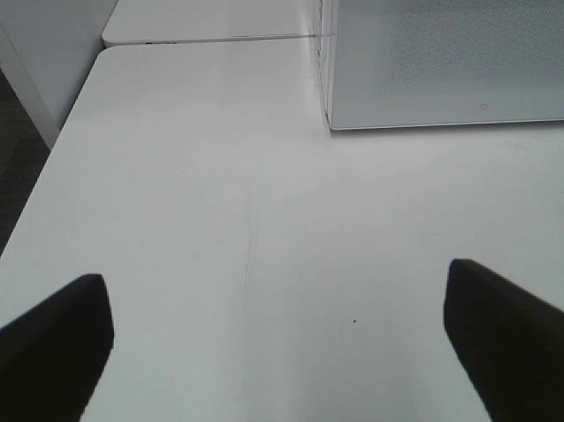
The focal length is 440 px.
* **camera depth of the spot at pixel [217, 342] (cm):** 38.0
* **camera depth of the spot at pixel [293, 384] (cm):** 35.6
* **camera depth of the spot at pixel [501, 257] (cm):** 42.1
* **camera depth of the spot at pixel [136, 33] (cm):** 72.3
